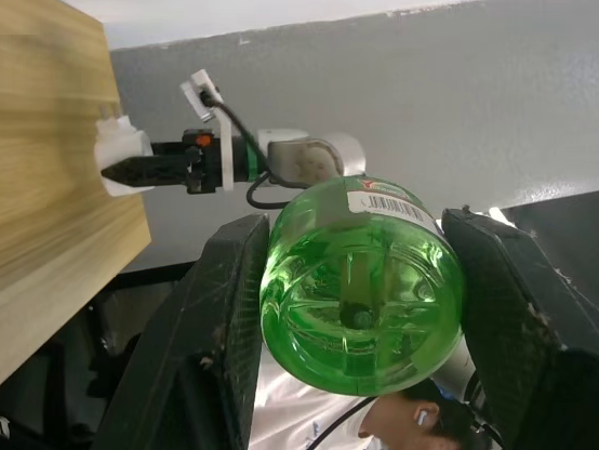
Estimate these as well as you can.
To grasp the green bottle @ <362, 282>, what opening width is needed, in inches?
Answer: 1.5 inches
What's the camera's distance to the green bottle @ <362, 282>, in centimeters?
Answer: 8.3 centimeters
